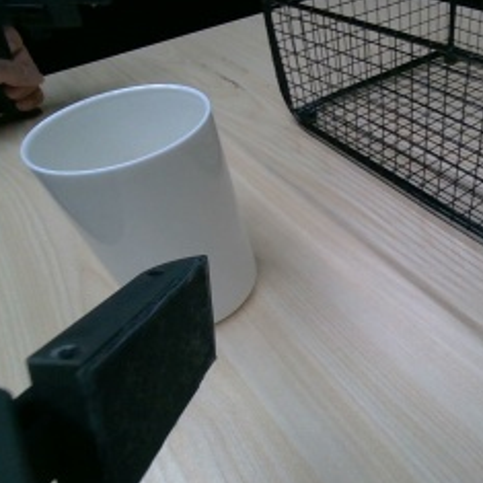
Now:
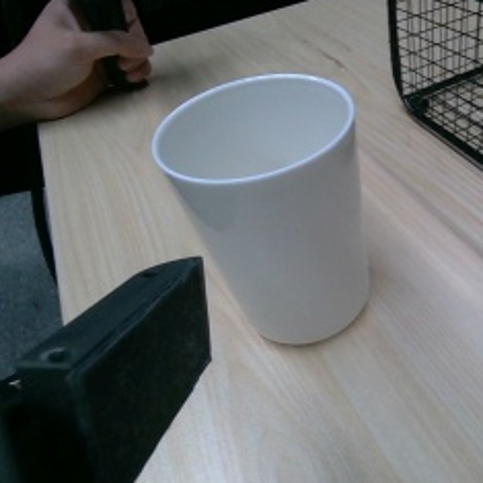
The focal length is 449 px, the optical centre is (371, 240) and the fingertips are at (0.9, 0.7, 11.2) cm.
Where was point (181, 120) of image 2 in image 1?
[54, 127]
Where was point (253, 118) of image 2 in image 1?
[129, 125]
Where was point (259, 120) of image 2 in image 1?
[135, 126]
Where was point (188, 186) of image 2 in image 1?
[56, 181]
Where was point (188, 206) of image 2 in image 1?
[66, 213]
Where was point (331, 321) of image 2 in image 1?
[221, 306]
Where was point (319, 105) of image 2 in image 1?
[184, 109]
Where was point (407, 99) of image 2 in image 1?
[297, 112]
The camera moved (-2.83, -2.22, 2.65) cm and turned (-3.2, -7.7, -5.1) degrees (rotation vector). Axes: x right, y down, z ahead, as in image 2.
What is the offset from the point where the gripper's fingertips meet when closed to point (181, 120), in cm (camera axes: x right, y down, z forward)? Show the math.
In image 1: (54, 127)
Lens distortion: small, but the shift is too small to rely on once the turn is undone
Estimated depth ≈ 17.2 cm
Right of the camera = (x - centre x) · depth / focal length = (181 - 371) · 17.2 / 449 = -7.3 cm
Down from the camera = (y - centre y) · depth / focal length = (120 - 240) · 17.2 / 449 = -4.6 cm
Offset = (right, down, depth) - fingertips = (-7.3, -4.6, 17.2) - (0.9, 0.7, 11.2) = (-8.2, -5.3, 6.0) cm
Would closing now pinch that exact spot? no
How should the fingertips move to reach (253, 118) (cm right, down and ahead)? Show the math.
In image 1: (129, 125)
Lens distortion: small
Corrected for the turn = (129, 125) rotated by (3.2, 7.7, 5.1) degrees = (210, 88)
Shift in x = 210 - 253 = -43 px
Pixels from centre = 210 - 371 = -161 px
Depth = (focal length · move right - pixels from centre · move ahead) / shift = (449 · (-2.83) - (-161) · 2.65) / (-43) = (-1270.67 - (-426.65)) / (-43) = -844.02 / (-43) = 19.6 cm
Right of the camera = (x - centre x) · depth / focal length = (253 - 371) · 19.6 / 449 = -5.2 cm
Down from the camera = (y - centre y) · depth / focal length = (118 - 240) · 19.6 / 449 = -5.3 cm
Offset = (right, down, depth) - fingertips = (-5.2, -5.3, 19.6) - (0.9, 0.7, 11.2) = (-6.1, -6.0, 8.4) cm
Would closing now pinch that exact spot? no
